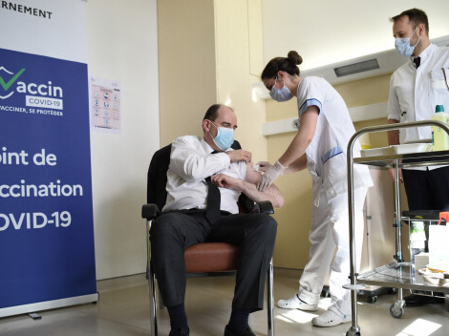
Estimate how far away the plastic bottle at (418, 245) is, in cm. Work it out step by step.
Edges: (415, 221), (415, 263)
Real size ~ 20.9 cm
Size in the image = 263 - 221 = 42 px
Focal length ~ 440 px
Distance = focal length * real size / size in the image = 440 * 20.9 / 42 = 219.0 cm
